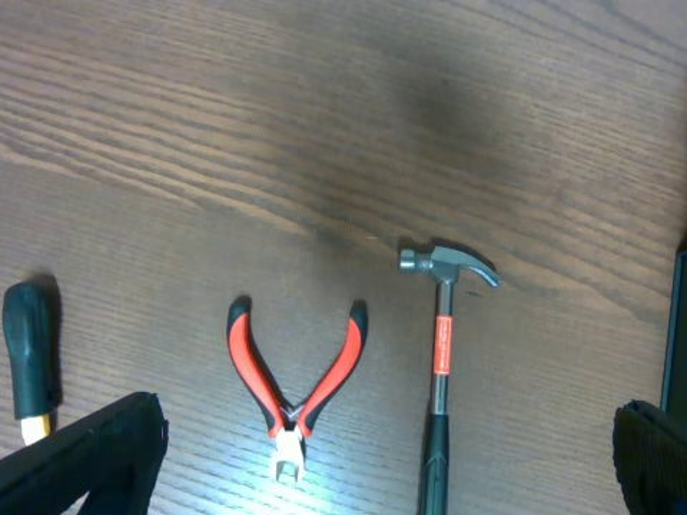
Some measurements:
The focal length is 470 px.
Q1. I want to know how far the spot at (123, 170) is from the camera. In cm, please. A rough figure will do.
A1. about 32 cm

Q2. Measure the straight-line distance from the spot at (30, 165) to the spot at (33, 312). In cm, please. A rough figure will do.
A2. about 10 cm

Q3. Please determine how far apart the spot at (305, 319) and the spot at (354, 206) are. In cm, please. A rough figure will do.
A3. about 8 cm

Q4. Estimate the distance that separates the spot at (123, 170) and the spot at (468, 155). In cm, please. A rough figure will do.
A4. about 23 cm

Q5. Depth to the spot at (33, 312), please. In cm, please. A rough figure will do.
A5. about 28 cm

